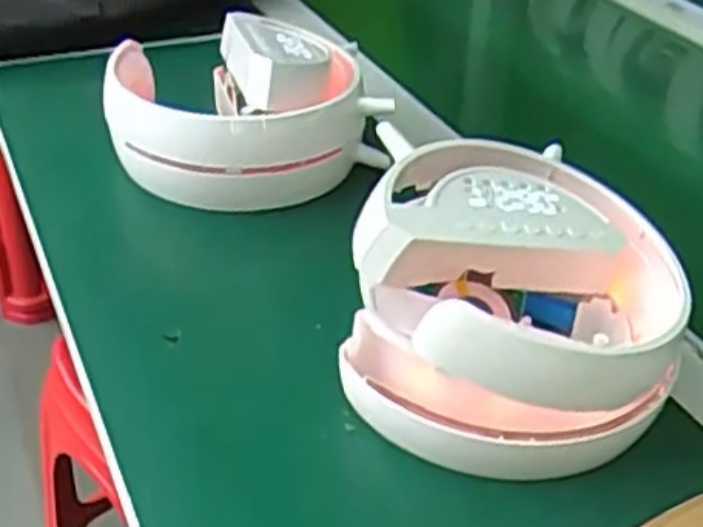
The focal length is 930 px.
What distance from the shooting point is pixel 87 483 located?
104.0 centimetres

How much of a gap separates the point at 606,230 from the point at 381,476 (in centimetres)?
15.5

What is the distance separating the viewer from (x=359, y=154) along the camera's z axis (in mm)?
569

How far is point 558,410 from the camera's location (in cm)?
36.7

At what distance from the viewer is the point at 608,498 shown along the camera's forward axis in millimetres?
378

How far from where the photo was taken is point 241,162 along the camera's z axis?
53.9 cm

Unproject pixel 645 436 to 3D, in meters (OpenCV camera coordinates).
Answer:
(0.128, 0.076, 0.412)

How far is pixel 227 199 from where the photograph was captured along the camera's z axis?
1.830 ft

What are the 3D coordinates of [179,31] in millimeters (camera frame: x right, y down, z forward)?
(-136, -184, 734)

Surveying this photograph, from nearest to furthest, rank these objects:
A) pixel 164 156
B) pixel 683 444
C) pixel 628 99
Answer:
pixel 683 444
pixel 164 156
pixel 628 99

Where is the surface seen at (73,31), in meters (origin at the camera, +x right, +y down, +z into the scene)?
(-0.202, -0.169, 0.672)

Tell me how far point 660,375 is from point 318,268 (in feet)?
0.589

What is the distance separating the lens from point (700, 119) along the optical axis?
3.266ft

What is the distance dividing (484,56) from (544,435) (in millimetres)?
978

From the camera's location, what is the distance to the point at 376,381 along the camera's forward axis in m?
0.386

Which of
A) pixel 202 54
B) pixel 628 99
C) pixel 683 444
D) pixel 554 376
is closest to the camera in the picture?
pixel 554 376

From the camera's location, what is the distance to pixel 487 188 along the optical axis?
16.84 inches

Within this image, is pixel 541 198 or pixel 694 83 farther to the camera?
pixel 694 83

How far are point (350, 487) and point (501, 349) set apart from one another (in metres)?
0.097

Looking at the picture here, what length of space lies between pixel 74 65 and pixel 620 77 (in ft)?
2.166

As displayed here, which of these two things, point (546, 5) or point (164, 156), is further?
point (546, 5)

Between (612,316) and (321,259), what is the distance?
0.492 ft

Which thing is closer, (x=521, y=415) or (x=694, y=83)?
(x=521, y=415)
